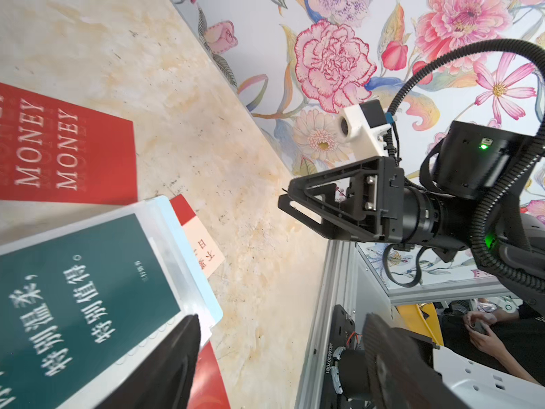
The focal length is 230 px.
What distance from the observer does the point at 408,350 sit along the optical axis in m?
0.072

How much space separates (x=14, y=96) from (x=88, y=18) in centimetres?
13.0

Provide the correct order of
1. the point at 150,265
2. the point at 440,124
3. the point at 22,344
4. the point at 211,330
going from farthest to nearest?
the point at 440,124
the point at 211,330
the point at 150,265
the point at 22,344

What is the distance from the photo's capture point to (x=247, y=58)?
0.452 meters

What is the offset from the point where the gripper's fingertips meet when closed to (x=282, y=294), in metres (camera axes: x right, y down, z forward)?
(0.011, 0.081, 0.259)

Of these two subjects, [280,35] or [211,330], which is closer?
[211,330]

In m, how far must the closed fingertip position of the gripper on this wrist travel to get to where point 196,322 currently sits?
0.036

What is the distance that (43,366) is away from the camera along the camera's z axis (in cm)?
14.9

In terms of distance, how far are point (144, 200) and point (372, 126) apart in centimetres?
25.3

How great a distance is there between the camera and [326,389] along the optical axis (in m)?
0.354

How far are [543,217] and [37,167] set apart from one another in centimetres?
76.8

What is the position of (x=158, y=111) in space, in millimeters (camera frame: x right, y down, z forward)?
(-143, -110, 292)

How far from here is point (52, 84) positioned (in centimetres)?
21.8

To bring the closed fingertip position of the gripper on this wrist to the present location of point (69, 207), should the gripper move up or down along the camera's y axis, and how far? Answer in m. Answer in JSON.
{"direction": "up", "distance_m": 0.046}

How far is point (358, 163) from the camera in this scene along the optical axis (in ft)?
0.646

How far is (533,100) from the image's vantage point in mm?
340

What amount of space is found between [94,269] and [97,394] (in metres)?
0.078

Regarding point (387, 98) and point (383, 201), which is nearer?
point (383, 201)

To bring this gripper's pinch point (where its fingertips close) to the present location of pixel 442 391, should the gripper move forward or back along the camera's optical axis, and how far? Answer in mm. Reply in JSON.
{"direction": "back", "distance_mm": 38}

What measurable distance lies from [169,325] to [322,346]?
275mm

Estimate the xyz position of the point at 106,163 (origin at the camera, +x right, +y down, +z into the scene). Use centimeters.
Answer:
(-16.1, -3.7, 23.0)

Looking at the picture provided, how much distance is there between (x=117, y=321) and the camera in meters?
0.182

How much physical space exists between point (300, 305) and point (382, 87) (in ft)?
1.267

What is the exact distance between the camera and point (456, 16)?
0.318m

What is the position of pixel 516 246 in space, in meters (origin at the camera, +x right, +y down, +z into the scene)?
(0.224, 0.036, 0.200)

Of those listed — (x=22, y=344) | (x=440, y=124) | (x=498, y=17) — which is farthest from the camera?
(x=440, y=124)

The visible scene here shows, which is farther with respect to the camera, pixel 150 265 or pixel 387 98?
pixel 387 98
